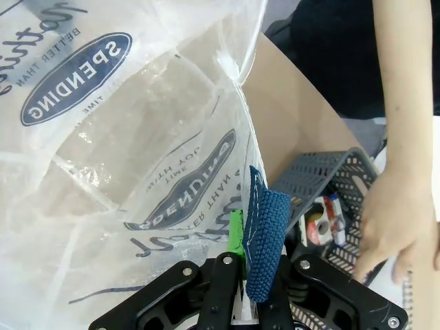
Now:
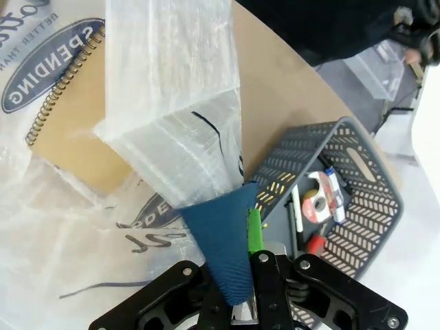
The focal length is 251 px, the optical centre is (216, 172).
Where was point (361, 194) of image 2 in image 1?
[362, 218]
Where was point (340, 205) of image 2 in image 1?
[341, 229]
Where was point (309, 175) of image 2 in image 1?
[315, 200]
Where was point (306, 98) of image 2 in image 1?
[316, 126]
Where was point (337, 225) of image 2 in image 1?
[338, 248]
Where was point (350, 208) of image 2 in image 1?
[351, 232]
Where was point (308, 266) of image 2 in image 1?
on the gripper
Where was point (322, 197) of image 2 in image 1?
[325, 221]
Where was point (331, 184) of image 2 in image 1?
[334, 209]
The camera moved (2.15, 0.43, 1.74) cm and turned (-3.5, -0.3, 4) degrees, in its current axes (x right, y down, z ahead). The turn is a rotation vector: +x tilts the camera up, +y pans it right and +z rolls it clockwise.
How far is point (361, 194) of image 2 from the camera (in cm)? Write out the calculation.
Match in image 1: (362, 218)
Lens distortion: too large to triangulate
Estimated depth ≈ 38.9 cm
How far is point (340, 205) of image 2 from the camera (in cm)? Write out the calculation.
Match in image 1: (341, 229)
Lens distortion: too large to triangulate
Estimated depth ≈ 40.1 cm
